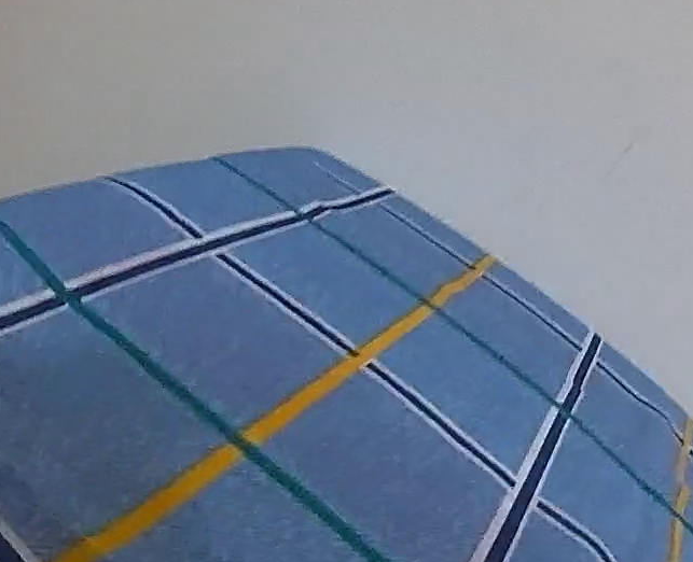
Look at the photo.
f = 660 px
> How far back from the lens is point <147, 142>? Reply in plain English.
Somewhere near 559 millimetres.
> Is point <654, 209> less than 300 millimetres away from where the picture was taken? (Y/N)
N
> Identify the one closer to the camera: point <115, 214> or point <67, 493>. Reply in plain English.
Point <67, 493>.
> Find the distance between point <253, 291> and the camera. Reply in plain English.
Roughly 264 millimetres.
